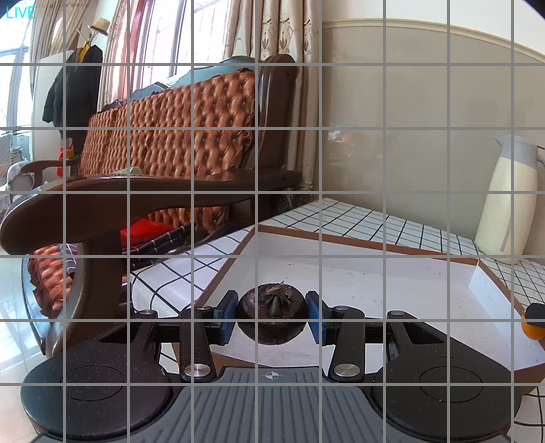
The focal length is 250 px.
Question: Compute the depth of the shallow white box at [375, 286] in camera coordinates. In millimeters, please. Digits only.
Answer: 291

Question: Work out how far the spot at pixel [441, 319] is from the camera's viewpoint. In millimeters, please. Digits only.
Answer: 230

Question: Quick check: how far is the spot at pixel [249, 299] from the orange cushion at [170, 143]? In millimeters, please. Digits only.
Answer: 783

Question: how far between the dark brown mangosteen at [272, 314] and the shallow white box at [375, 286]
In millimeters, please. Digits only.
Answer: 213

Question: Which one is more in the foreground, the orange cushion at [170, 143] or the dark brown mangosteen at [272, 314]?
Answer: dark brown mangosteen

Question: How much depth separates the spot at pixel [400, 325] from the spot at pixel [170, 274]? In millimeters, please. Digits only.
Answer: 203

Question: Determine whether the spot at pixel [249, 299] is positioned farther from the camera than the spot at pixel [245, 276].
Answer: Nope

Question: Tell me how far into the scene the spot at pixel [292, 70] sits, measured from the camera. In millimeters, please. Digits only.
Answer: 603

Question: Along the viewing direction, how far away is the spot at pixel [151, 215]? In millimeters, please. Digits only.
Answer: 808

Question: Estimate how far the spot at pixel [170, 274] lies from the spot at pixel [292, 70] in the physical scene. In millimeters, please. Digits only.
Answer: 624

